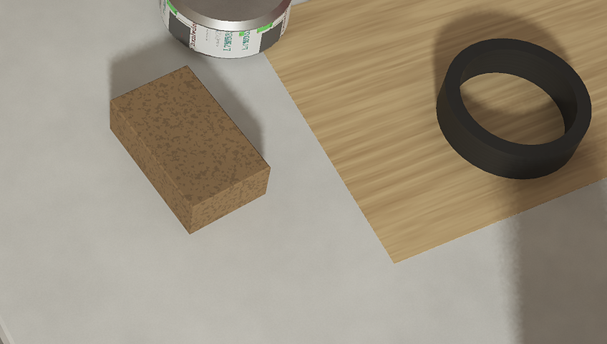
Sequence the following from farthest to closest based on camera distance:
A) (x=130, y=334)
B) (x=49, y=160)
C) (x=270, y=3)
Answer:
(x=270, y=3), (x=49, y=160), (x=130, y=334)

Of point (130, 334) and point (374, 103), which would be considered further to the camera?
point (374, 103)

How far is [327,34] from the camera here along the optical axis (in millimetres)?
736

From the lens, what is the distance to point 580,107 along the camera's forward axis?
0.70 meters

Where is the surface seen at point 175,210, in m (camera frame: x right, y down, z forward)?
(-0.074, 0.022, 0.636)

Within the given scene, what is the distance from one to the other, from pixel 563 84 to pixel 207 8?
0.766 ft

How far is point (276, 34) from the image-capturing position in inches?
28.00

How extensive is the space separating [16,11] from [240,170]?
0.20 metres

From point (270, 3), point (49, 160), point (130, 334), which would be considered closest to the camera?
point (130, 334)

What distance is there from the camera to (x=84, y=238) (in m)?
0.62

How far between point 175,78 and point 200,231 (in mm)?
94

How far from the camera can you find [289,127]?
2.258ft

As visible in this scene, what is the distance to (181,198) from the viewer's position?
61.9cm

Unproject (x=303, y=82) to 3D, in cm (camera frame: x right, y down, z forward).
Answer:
(0.0, -5.8, 71.0)

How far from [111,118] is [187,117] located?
0.05 m

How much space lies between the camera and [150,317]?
0.60 meters

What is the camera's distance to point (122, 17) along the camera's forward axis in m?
0.72

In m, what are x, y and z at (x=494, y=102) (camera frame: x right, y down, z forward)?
(0.124, -0.045, 0.722)

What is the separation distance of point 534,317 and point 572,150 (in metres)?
0.11

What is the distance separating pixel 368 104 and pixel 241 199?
0.12 metres

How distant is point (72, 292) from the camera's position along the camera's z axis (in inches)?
23.80

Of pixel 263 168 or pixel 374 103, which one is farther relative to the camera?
pixel 374 103
